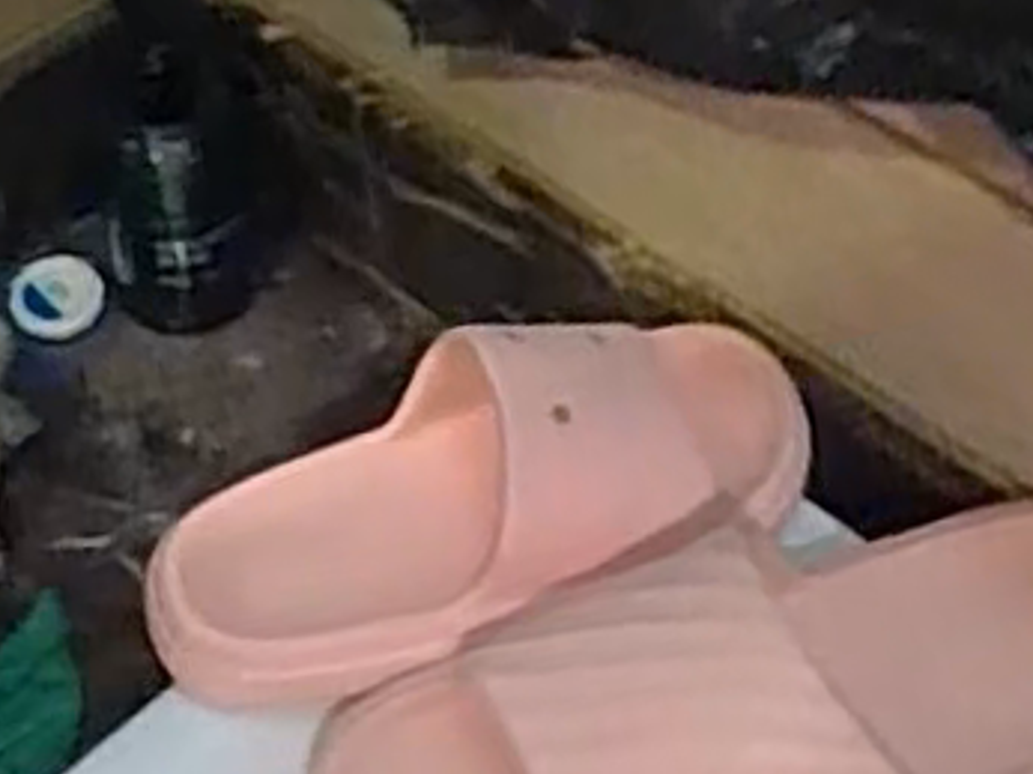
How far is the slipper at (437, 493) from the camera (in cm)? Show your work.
Opposite edges: (147, 634), (788, 373)
Real size parallel to the image plane ≈ 21.7 cm
Size in the image = sqrt((788 - 147)^2 + (634 - 373)^2) = 692 px
Focal length ≈ 1890 px
Distance from the camera = focal length * real size / size in the image = 1890 * 21.7 / 692 = 59.3 cm
